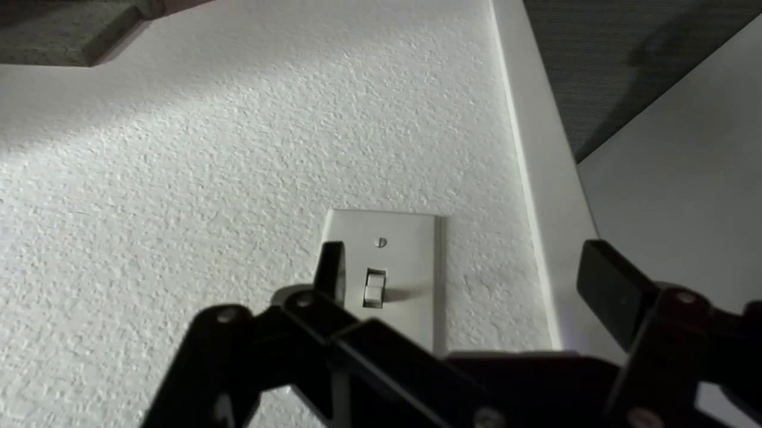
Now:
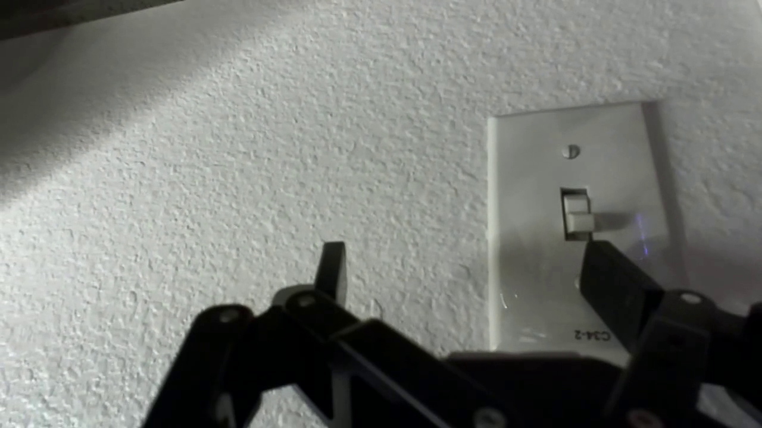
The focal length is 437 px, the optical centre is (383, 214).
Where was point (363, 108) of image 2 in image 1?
[232, 186]
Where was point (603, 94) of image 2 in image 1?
[413, 206]
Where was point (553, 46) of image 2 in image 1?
[387, 166]
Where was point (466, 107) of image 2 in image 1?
[314, 199]
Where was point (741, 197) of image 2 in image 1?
[485, 289]
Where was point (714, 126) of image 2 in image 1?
[478, 240]
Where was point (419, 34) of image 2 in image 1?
[292, 138]
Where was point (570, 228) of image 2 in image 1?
[365, 297]
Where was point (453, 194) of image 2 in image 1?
[288, 263]
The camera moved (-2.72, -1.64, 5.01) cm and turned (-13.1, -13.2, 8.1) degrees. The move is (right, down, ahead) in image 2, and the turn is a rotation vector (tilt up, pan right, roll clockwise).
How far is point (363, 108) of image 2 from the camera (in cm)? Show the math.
In image 1: (232, 186)
Lens distortion: small
With the camera's turn undone = (232, 186) rotated by (13.1, 13.2, -8.1) degrees = (325, 101)
Shift in x = 325 - 363 = -38 px
Pixels from centre = 325 - 383 = -58 px
Depth = (focal length · move right - pixels from centre · move ahead) / shift = (437 · (-2.72) - (-58) · 5.01) / (-38) = (-1188.64 - (-290.58)) / (-38) = -898.06 / (-38) = 23.6 cm
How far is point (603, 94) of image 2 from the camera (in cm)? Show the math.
In image 1: (413, 206)
Lens distortion: small
With the camera's turn undone = (413, 206) rotated by (13.1, 13.2, -8.1) degrees = (512, 89)
Shift in x = 512 - 603 = -91 px
Pixels from centre = 512 - 383 = 129 px
Depth = (focal length · move right - pixels from centre · move ahead) / shift = (437 · (-2.72) - 129 · 5.01) / (-91) = (-1188.64 - 646.29) / (-91) = -1834.93 / (-91) = 20.2 cm
